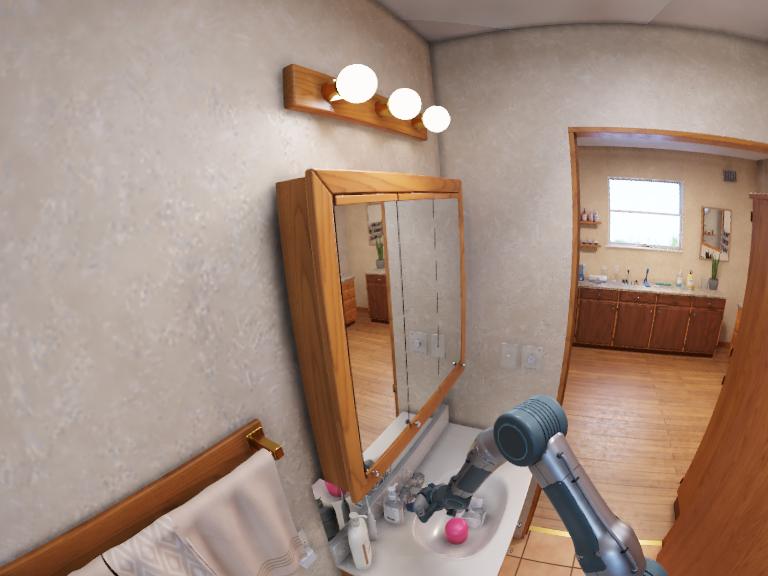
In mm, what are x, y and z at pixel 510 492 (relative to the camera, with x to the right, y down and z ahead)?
(487, 787, 1091)

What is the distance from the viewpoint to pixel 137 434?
400 mm

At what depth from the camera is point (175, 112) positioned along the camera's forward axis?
42.1 centimetres

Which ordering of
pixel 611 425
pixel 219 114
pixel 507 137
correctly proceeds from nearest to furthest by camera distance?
pixel 219 114
pixel 507 137
pixel 611 425

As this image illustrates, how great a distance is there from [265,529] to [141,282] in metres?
0.489

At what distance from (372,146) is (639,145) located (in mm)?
4090

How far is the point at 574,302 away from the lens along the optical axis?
1.211 meters

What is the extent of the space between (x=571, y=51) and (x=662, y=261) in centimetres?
390.6

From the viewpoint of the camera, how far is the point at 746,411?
744mm

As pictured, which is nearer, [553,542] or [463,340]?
[463,340]

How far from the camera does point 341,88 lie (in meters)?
0.613

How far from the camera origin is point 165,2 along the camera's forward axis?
0.341 meters

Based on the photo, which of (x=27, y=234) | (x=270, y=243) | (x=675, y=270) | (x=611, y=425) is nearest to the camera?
(x=27, y=234)

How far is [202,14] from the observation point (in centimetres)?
40.7

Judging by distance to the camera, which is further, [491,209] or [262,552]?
[491,209]

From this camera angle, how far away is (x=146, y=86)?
14.43 inches

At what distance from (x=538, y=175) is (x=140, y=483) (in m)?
1.423

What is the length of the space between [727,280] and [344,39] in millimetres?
5200

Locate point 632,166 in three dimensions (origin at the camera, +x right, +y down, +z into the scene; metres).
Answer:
(3.165, -1.548, 3.360)

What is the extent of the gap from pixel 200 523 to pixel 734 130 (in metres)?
1.834

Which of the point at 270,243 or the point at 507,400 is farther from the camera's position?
the point at 507,400

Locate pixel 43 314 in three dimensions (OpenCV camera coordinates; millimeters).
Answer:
(-438, 34, 282)

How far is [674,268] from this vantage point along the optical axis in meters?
3.347
